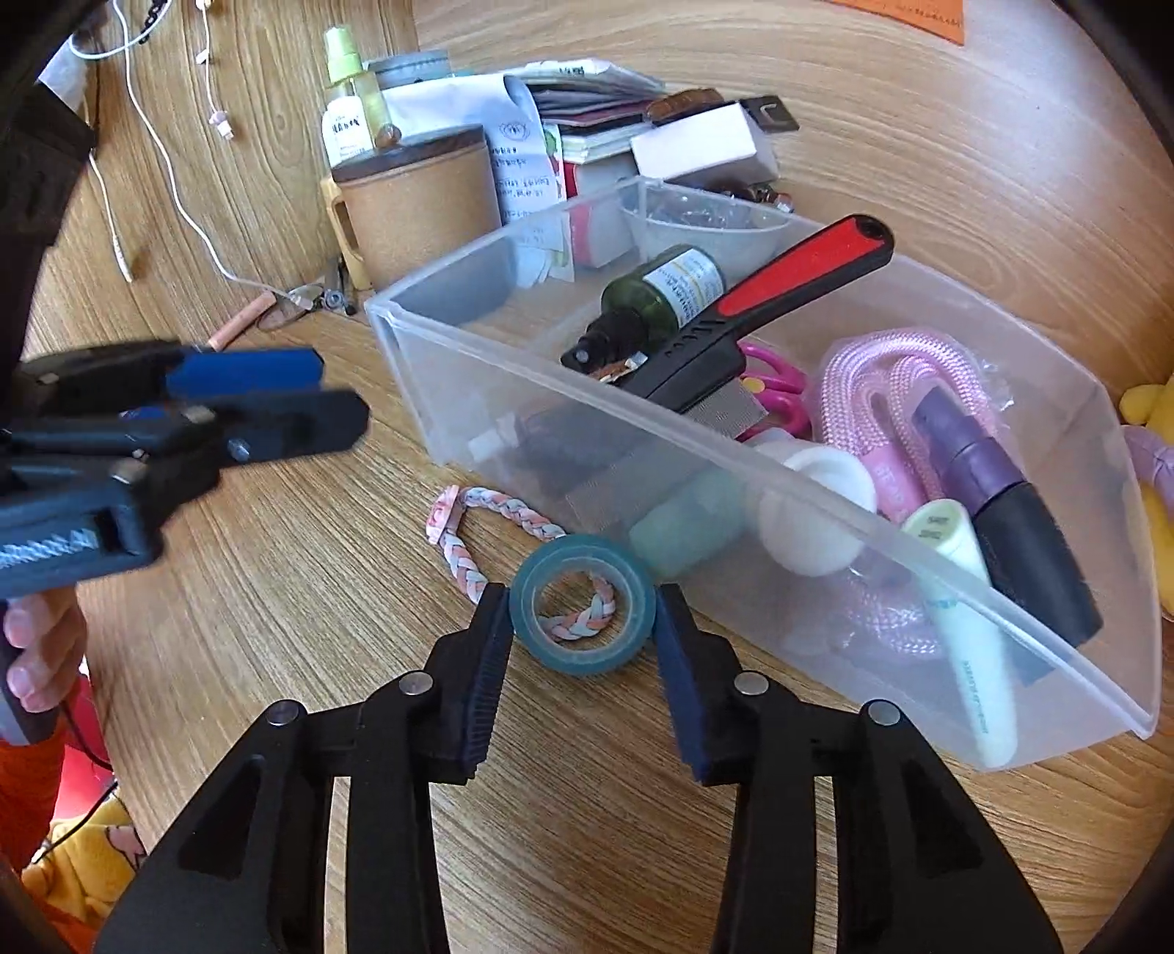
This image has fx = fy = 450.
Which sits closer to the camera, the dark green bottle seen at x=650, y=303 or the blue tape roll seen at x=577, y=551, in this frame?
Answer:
The blue tape roll
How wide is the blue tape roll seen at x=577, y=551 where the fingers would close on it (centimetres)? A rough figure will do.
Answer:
~4cm
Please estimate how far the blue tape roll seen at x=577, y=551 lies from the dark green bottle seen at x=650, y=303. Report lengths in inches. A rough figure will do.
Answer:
~4in
